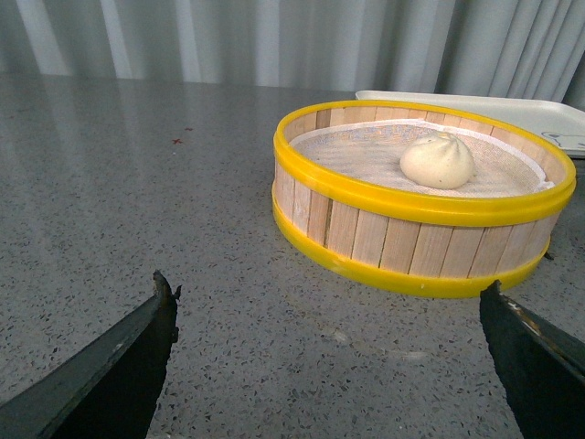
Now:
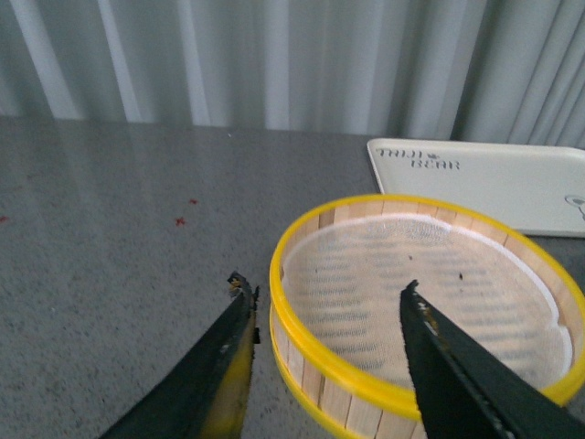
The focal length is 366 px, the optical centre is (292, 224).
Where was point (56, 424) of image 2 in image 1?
[66, 267]
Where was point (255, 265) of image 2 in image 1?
[254, 169]
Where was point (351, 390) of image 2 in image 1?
[358, 203]
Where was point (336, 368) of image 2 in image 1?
[344, 183]
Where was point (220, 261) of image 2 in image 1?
[219, 166]
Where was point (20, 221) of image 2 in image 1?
[13, 140]
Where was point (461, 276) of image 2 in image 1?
hidden
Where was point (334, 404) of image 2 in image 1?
[340, 233]
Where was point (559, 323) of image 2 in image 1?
[546, 180]
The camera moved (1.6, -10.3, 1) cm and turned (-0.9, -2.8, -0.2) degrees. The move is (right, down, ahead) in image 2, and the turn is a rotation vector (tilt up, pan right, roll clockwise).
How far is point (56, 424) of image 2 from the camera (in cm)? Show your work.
Match in image 1: (66, 267)
Lens distortion: small
Corrected for the turn = (66, 267) rotated by (0.9, 2.8, 0.2) degrees = (90, 259)
Disparity in y = 259 - 424 = -165 px
Pixels from centre = 259 - 224 = 35 px
Depth = (focal length * move down - pixels from centre * move ahead) / disparity = (366 * (-10.3) - 35 * 1) / (-165) = (-3769.8 - 35) / (-165) = -3804.8 / (-165) = 23.1 cm
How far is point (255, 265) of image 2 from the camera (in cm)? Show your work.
Match in image 1: (254, 169)
Lens distortion: small
Corrected for the turn = (254, 169) rotated by (0.9, 2.8, 0.2) degrees = (272, 163)
Disparity in y = 163 - 265 = -102 px
Pixels from centre = 163 - 224 = -61 px
Depth = (focal length * move down - pixels from centre * move ahead) / disparity = (366 * (-10.3) - (-61) * 1) / (-102) = (-3769.8 - (-61)) / (-102) = -3708.8 / (-102) = 36.4 cm
